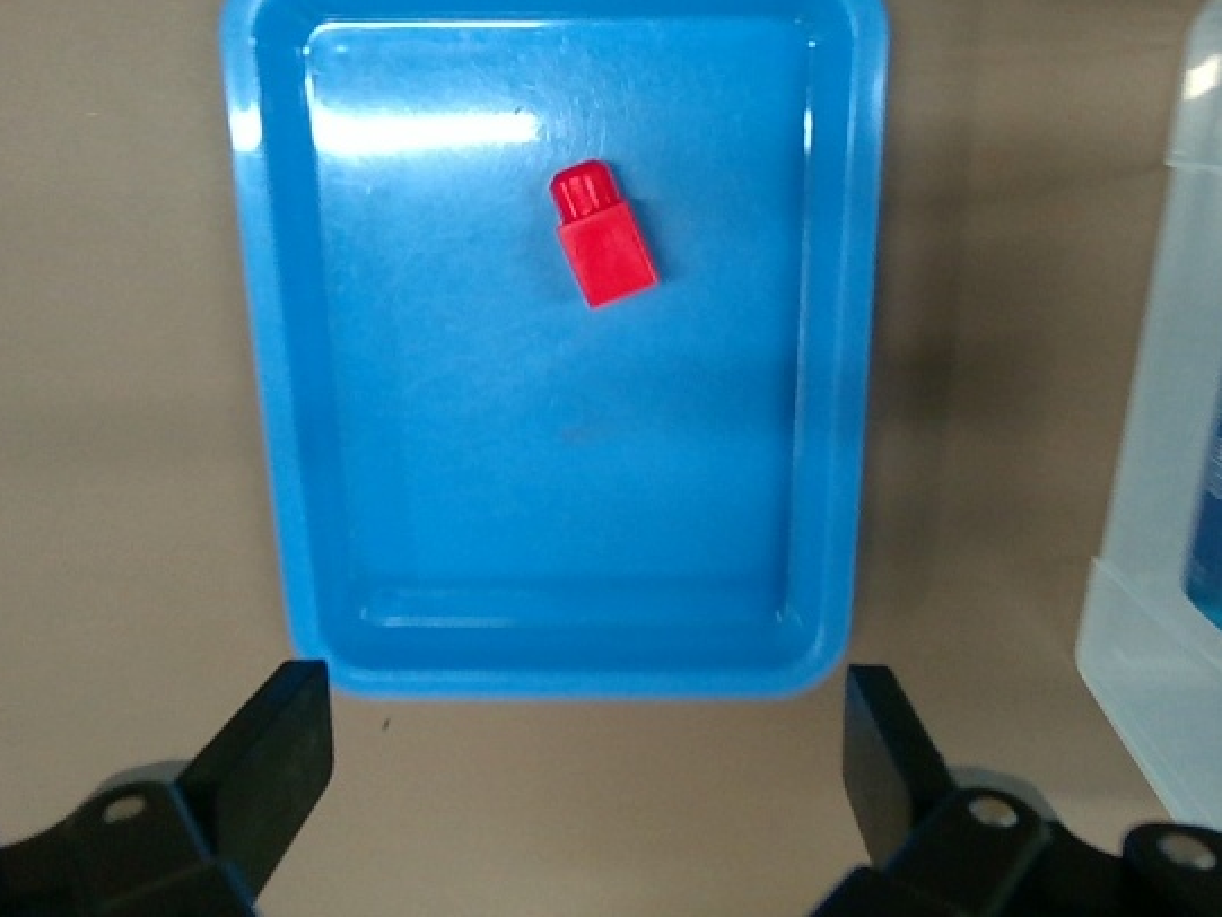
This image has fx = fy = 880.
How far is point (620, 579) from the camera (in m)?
0.436
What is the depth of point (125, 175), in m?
0.382
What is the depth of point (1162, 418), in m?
0.397
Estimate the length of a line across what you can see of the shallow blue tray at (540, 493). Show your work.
Physical size ≈ 26.4 cm
Edge pixels: (251, 319), (868, 319)
Size in pixels = 868 - 251 = 617 px
